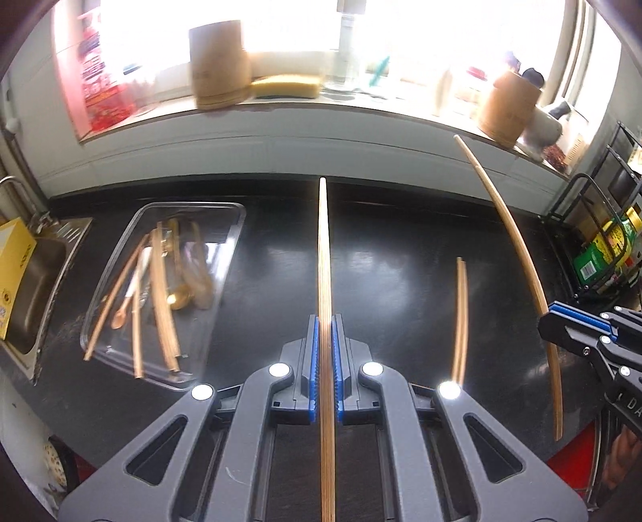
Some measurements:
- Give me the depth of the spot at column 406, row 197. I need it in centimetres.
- 42 centimetres, roughly.
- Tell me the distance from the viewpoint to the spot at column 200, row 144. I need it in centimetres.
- Estimated at 35 centimetres.
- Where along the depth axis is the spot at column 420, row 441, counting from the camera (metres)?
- Around 0.05 metres.
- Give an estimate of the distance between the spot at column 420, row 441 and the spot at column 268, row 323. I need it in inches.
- Close to 11 inches.
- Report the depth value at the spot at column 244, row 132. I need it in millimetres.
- The camera is 338 millimetres from the spot at column 244, row 132.
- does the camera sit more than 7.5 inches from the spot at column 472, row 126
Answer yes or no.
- Yes.
